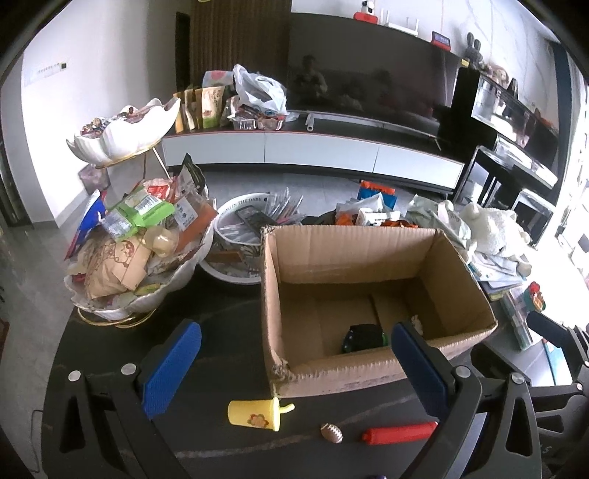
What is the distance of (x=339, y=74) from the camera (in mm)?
1043

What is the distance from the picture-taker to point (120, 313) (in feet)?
0.667

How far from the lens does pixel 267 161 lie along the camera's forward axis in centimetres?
123.3

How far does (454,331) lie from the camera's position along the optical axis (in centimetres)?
22.4

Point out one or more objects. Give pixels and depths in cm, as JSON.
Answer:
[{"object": "round white bowl", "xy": [230, 217], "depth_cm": 40.1}, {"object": "open brown cardboard box", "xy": [368, 372], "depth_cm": 15.0}, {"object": "yellow cup", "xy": [254, 412], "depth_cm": 20.4}]

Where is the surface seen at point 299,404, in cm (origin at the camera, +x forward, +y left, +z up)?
(24.3, -0.5, -18.6)

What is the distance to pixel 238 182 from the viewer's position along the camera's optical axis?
1.392 metres

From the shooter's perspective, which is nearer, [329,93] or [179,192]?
[179,192]

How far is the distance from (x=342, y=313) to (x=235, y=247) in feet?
0.621

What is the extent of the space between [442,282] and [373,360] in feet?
0.578

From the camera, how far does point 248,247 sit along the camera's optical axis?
333 mm

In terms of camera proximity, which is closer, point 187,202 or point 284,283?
point 284,283

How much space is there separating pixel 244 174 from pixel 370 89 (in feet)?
3.386

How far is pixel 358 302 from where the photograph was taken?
1.109 feet

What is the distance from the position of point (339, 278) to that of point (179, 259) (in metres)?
0.189

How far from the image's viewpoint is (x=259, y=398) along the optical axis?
0.245 meters

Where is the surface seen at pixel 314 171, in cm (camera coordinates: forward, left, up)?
(127.4, -11.4, 50.4)

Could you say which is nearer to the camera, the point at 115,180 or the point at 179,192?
the point at 179,192
